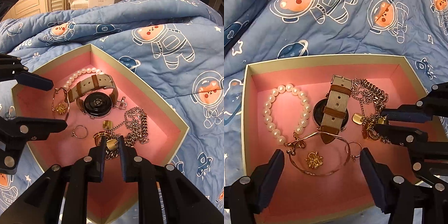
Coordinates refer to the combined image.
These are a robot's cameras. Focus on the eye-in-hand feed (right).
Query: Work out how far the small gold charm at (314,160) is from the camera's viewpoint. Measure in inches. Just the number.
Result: 6
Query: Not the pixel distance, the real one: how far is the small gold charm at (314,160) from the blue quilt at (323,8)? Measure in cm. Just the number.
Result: 18
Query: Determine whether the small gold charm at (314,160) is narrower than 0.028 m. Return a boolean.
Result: True
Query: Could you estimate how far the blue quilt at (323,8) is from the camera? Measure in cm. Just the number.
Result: 16
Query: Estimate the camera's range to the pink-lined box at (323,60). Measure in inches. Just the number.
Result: 6
